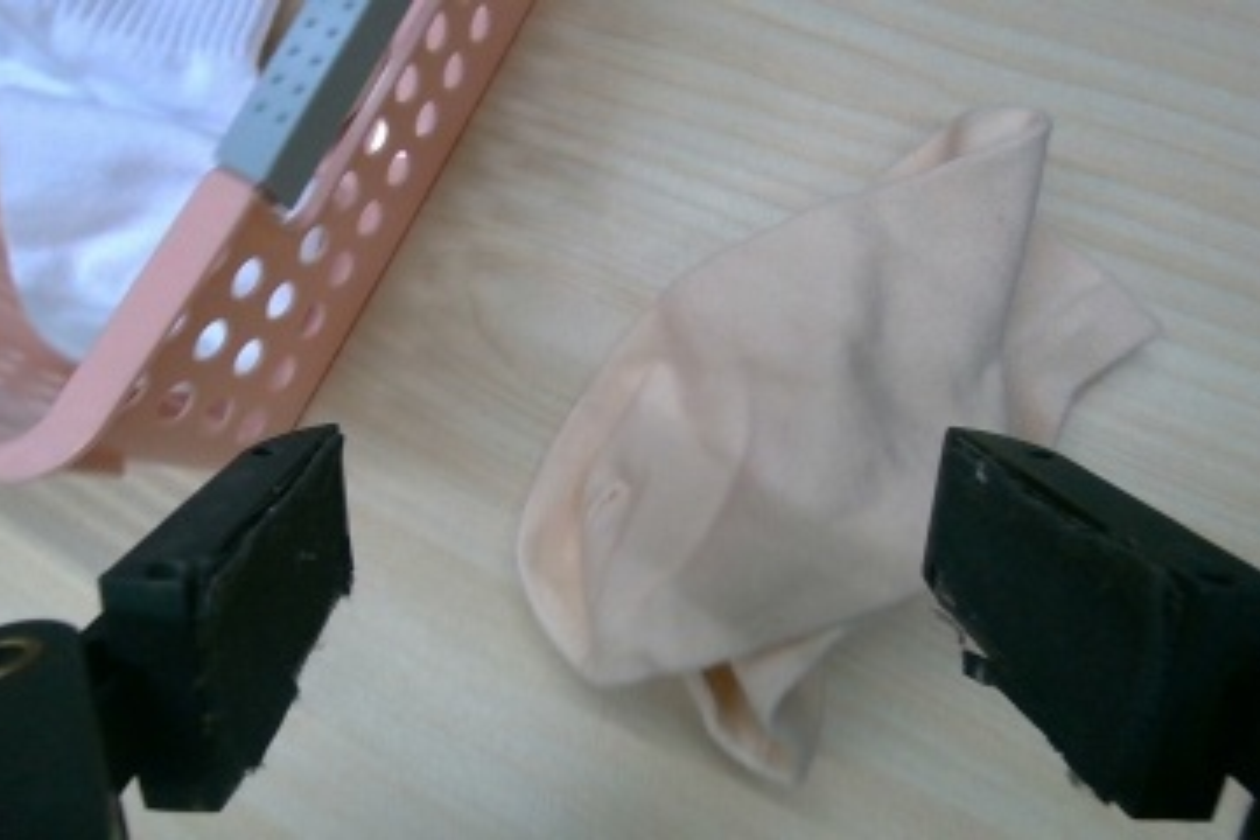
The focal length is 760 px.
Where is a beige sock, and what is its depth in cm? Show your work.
Pixel: (901, 320)
Edge pixels: (616, 682), (1049, 132)
Size in the image = √((1049 - 616)² + (682 - 132)²) = 700 px
Physical size ≈ 16.4 cm
Distance from the camera = focal length · physical size / size in the image = 760 · 16.4 / 700 = 17.8 cm
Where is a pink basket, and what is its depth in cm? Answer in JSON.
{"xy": [197, 376], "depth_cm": 15.8}
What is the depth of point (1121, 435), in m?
0.179
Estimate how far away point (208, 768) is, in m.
0.067
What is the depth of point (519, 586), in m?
0.193
